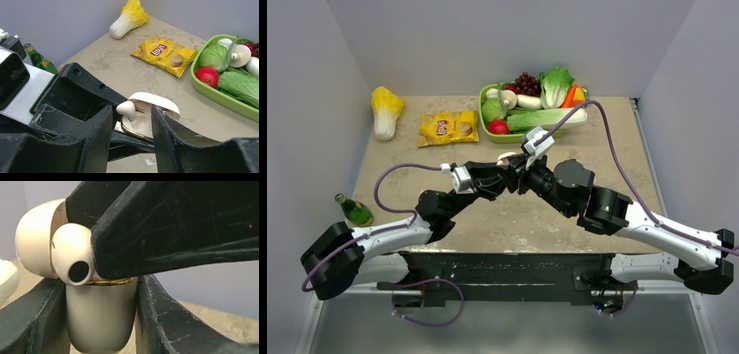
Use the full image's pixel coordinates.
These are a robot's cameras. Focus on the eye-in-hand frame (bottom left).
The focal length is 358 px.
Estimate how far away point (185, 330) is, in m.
0.08
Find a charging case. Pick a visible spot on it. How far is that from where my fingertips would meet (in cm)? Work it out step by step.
Where the fingertips would meet: pixel (104, 276), depth ≈ 14.8 cm
Charging case: pixel (100, 329), depth ≈ 10.4 cm
Ahead = object depth - fingertip depth = 10.4 - 14.8 = -4.4 cm
Right of the fingertips ≈ 0.1 cm
Down from the fingertips ≈ 0.8 cm
Total distance = √(ahead² + right² + down²) = √((-4.4)² + 0.1² + 0.8²) = 4.5 cm
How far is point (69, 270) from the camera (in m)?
0.10
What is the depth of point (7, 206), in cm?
89.0
